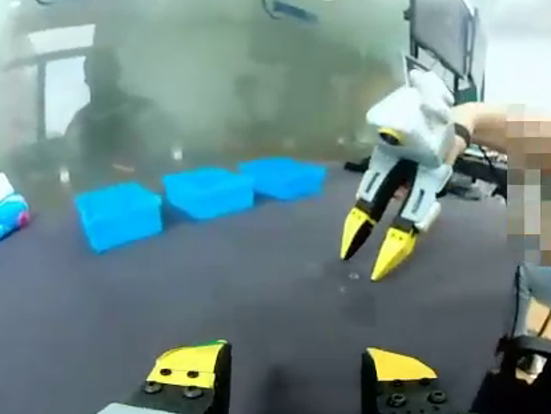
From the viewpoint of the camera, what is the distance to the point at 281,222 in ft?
1.425

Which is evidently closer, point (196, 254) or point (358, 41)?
point (196, 254)

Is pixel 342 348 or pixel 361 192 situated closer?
pixel 342 348

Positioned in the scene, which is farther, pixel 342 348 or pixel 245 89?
pixel 245 89

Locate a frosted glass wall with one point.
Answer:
(197, 53)

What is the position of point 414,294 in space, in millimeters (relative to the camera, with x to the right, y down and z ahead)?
(138, 86, 247)

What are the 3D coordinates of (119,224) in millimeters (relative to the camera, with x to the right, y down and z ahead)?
(-213, 19, 341)

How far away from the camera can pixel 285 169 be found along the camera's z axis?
66.0 centimetres

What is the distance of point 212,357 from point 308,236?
0.303 metres

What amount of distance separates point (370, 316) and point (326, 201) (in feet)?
1.089

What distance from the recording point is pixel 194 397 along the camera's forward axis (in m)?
0.064

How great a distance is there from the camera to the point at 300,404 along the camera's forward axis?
5.61 inches

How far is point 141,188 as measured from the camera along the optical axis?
44.9cm

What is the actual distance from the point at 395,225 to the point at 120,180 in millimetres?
602

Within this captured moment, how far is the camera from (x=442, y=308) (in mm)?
223

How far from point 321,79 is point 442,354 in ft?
3.041

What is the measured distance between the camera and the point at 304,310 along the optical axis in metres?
0.234

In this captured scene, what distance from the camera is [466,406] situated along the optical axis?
118mm
